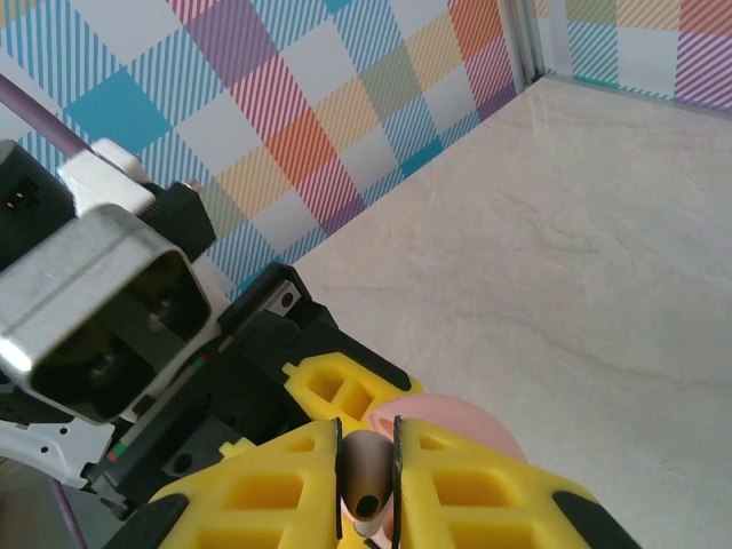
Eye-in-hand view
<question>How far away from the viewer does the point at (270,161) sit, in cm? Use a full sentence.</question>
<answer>In this image, the depth of the point at (270,161) is roughly 67.3 cm.</answer>
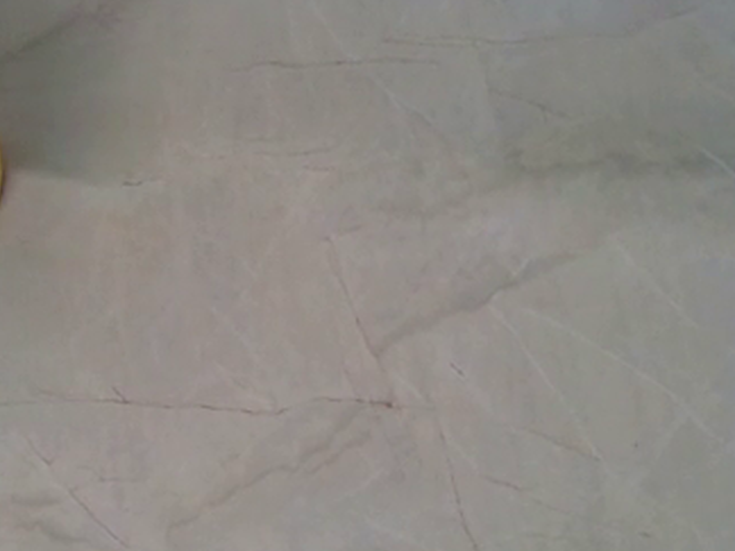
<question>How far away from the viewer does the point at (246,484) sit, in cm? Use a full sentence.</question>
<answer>In this image, the depth of the point at (246,484) is roughly 28.8 cm.</answer>
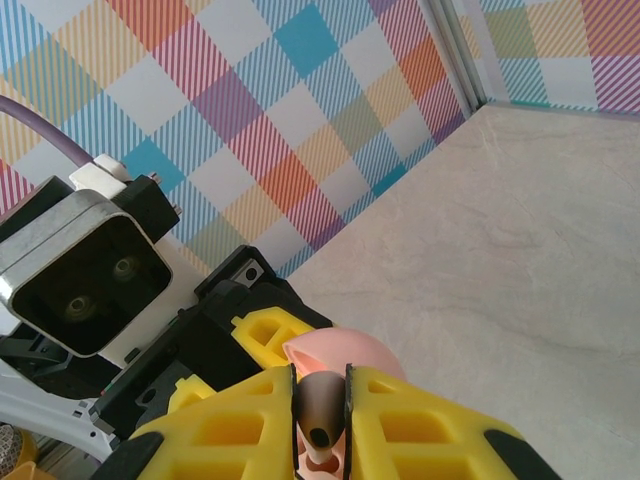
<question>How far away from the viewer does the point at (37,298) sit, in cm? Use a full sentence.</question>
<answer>In this image, the depth of the point at (37,298) is roughly 11.2 cm.</answer>
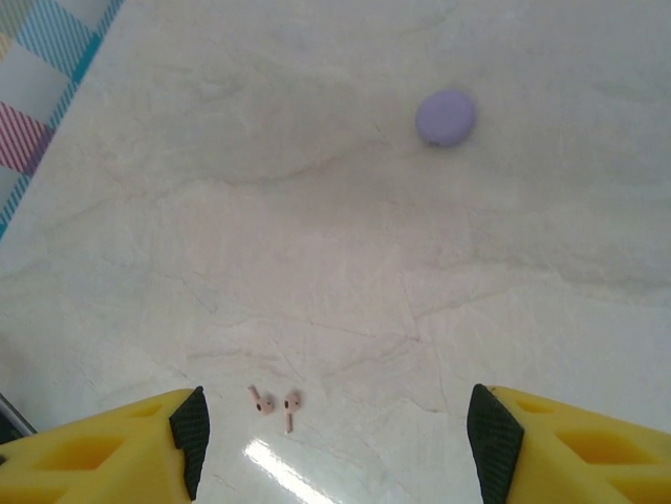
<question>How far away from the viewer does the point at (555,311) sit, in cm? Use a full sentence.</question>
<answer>In this image, the depth of the point at (555,311) is roughly 29.6 cm.</answer>
